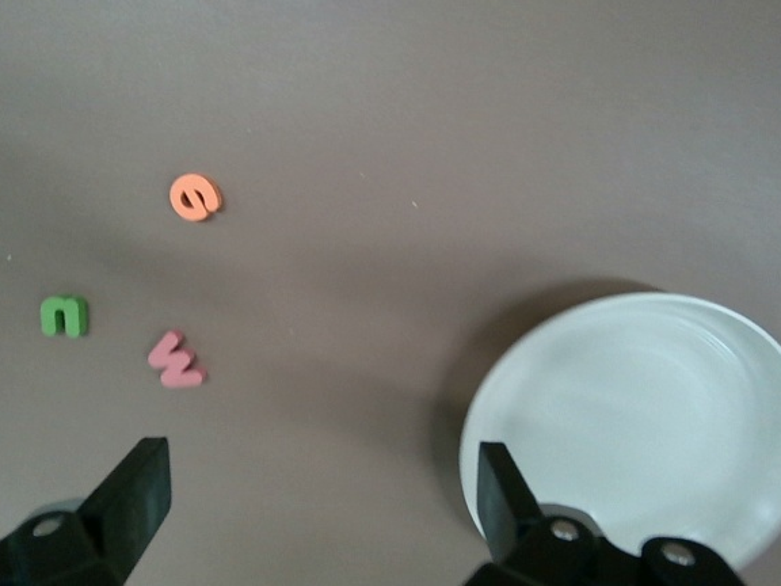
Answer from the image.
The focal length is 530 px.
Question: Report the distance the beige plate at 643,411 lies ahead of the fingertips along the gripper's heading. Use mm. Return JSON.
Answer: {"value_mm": 146}

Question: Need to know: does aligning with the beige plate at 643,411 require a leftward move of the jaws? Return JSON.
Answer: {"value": false}

